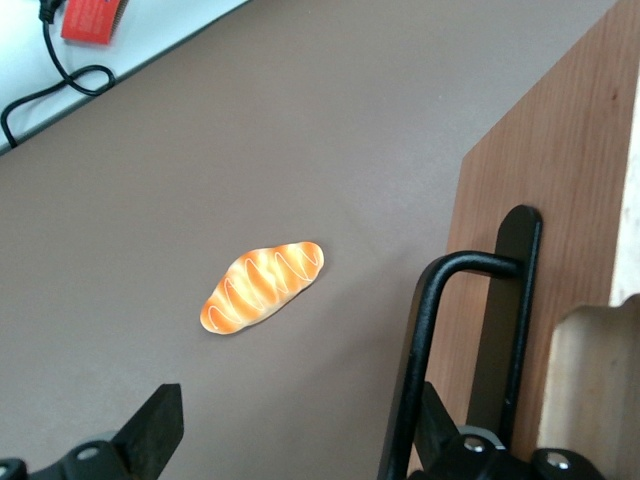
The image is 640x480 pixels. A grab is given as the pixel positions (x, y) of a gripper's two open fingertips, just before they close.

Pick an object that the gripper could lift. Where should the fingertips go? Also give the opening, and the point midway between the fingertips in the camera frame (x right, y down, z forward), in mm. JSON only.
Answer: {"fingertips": [[237, 250], [288, 316]], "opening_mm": 84, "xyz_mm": [-61, 37, 388]}

